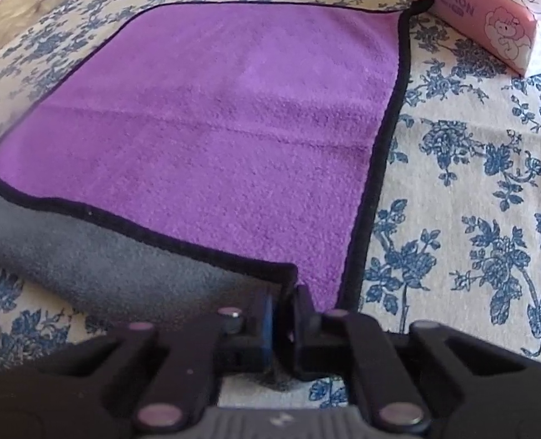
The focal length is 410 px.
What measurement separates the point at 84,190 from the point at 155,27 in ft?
0.699

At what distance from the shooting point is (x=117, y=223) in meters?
0.206

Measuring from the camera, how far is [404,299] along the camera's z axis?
0.178 metres

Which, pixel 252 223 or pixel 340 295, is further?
pixel 252 223

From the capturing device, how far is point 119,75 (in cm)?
31.5

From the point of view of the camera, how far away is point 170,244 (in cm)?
20.0

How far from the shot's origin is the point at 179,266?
7.45 inches

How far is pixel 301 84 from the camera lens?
0.274m

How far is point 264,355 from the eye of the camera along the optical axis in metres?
0.089

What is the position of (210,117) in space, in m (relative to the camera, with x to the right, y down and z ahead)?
(-0.040, -0.067, 0.263)

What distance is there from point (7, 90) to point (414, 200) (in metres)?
0.403

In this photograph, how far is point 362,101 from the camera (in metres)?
0.249

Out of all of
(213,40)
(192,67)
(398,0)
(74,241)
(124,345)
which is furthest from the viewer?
(398,0)

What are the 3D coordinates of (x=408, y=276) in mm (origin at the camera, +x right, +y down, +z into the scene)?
(64, 27, 184)

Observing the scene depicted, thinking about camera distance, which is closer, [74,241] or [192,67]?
[74,241]

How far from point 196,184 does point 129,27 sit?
0.835ft

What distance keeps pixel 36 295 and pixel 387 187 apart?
0.204 metres

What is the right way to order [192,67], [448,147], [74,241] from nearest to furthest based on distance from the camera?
[74,241]
[448,147]
[192,67]

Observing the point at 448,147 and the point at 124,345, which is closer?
the point at 124,345

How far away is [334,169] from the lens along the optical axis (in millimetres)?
223

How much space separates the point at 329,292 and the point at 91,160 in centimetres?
17.8

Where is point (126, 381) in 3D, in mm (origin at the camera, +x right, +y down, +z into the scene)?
(-27, 30, 69)

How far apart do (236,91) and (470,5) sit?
8.12 inches
